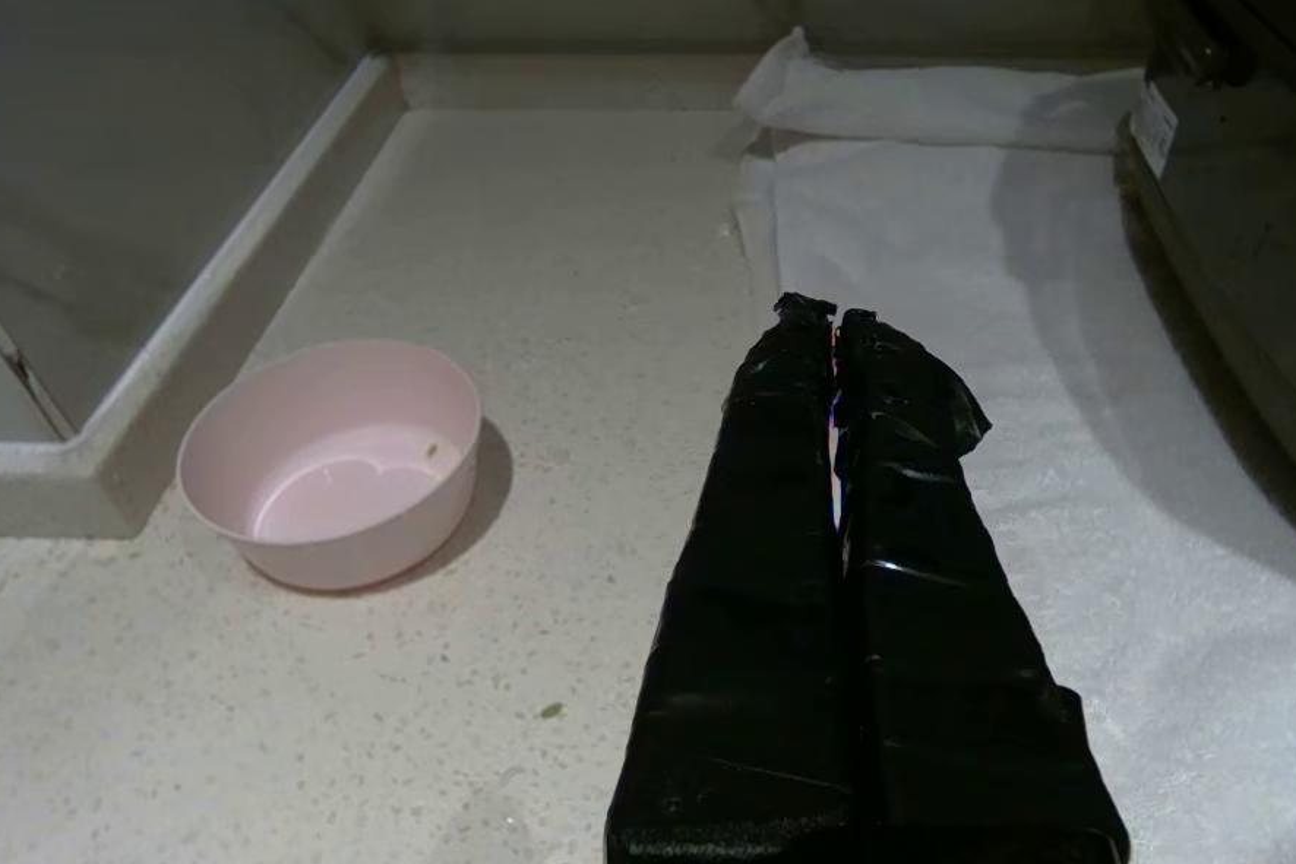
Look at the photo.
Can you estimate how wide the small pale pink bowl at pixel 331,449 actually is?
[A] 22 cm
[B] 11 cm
[B]
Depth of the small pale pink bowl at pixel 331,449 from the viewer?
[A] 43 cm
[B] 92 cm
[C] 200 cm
[A]
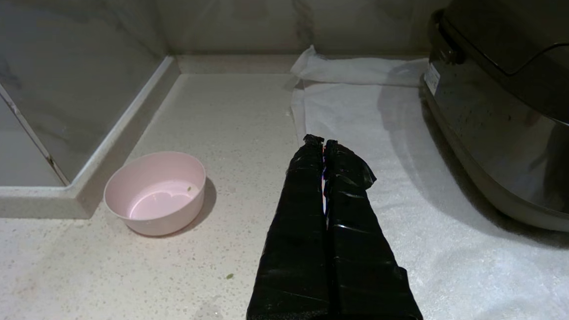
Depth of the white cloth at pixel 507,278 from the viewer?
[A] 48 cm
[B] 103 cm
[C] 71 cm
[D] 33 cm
[D]
